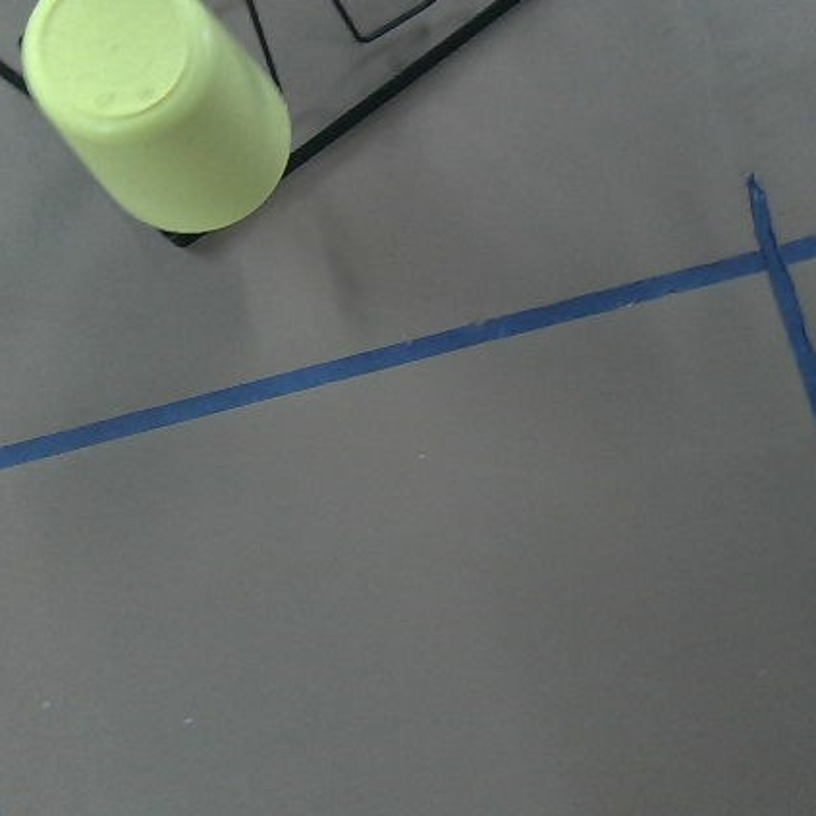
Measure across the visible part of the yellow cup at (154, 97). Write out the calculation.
Actual span ≈ 6.1 cm
Edges: (83, 161), (227, 33)
Span in pixels = sqrt((227 - 83)^2 + (161 - 33)^2) = 193 px
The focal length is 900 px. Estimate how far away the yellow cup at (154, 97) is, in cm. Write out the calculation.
Distance = focal length * actual span / span in pixels = 900 * 6.1 / 193 = 28.4 cm
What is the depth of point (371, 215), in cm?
41.9
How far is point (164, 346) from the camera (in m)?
0.42
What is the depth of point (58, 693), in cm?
40.2
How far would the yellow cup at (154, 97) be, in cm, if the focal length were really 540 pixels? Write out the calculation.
Distance = focal length * actual span / span in pixels = 540 * 6.1 / 193 = 17.1 cm
